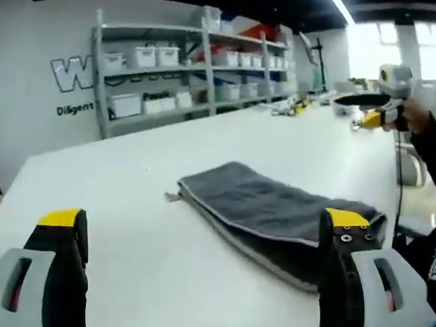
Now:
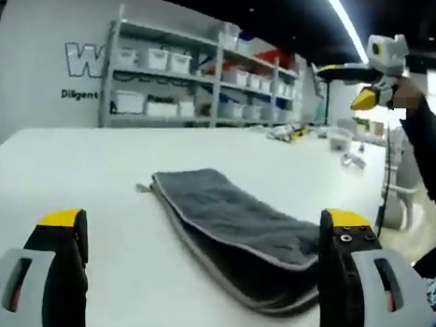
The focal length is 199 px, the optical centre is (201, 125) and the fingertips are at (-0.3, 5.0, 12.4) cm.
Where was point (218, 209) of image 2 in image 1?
[257, 204]
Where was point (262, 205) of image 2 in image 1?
[294, 189]
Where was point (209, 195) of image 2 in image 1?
[242, 191]
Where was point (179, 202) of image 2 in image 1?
[214, 204]
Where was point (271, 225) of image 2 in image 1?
[311, 210]
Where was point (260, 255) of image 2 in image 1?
[312, 244]
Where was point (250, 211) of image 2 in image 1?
[285, 198]
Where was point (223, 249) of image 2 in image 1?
[277, 245]
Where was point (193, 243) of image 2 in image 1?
[243, 244]
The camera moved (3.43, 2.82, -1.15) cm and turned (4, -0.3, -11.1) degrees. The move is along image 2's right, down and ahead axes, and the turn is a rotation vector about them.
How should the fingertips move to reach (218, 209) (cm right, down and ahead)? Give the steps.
Same point in image 1: (257, 204)
Lens distortion: too large to triangulate
Estimated depth: about 30.1 cm
Right of the camera: about 2.8 cm
Down from the camera: about 13.6 cm
Offset = (right, down, depth) - fingertips = (2.8, 13.6, 30.1) - (-0.3, 5.0, 12.4) = (3.1, 8.6, 17.7) cm
Would the fingertips close on that exact spot? no
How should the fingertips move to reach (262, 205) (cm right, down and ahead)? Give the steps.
Same point in image 1: (294, 189)
Lens distortion: too large to triangulate
Estimated depth: about 32.4 cm
Right of the camera: about 11.0 cm
Down from the camera: about 14.3 cm
Offset = (right, down, depth) - fingertips = (11.0, 14.3, 32.4) - (-0.3, 5.0, 12.4) = (11.3, 9.3, 20.0) cm
Would the fingertips close on that exact spot? no
